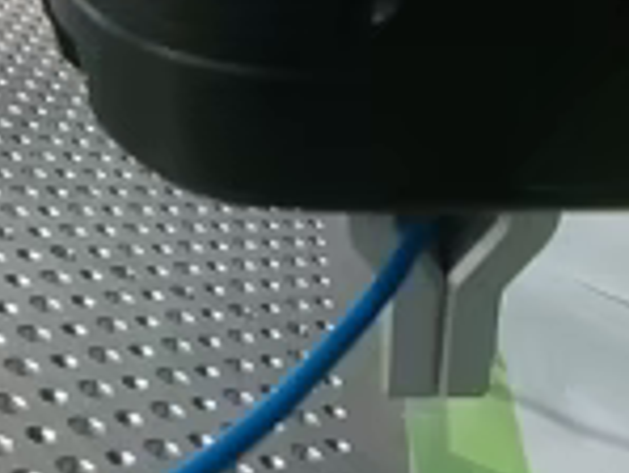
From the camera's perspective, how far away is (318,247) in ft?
1.652

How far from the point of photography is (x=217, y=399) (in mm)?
361

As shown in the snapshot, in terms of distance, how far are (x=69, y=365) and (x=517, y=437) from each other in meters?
0.149

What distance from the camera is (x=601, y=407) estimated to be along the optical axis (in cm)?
47.4

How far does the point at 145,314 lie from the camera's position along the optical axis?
1.292 ft

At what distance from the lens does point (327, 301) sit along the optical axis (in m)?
0.458

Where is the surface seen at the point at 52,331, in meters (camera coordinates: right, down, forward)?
(-0.074, 0.027, 0.362)

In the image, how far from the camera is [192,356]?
37.9 centimetres

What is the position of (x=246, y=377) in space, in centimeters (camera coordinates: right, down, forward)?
(-2.0, 4.2, 37.8)

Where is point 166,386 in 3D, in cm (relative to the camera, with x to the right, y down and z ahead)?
(-4.1, 4.2, 35.7)

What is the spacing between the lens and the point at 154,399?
13.68 inches

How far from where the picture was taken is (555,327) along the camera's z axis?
0.535 m

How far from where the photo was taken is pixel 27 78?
56.4cm

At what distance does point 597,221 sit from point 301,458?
0.414m
